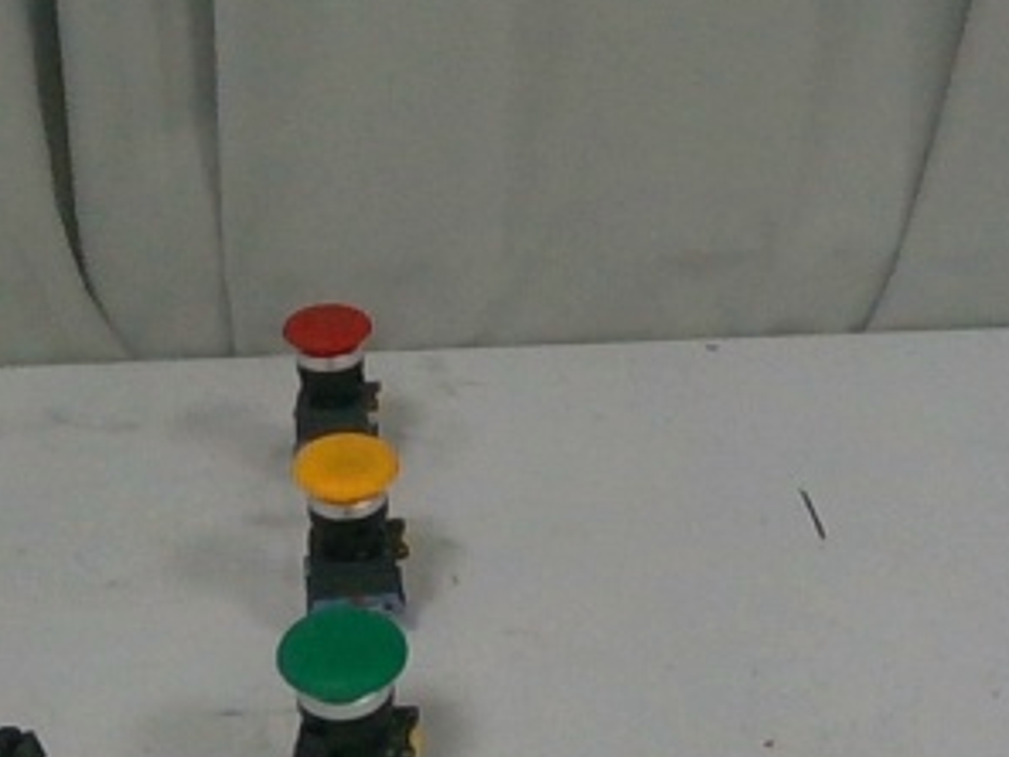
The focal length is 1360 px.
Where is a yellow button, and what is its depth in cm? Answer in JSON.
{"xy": [345, 472], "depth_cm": 48.3}
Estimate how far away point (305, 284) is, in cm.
69.1
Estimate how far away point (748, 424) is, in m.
0.651
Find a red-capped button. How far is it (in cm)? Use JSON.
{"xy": [322, 329], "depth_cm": 58.2}
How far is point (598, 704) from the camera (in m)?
0.485
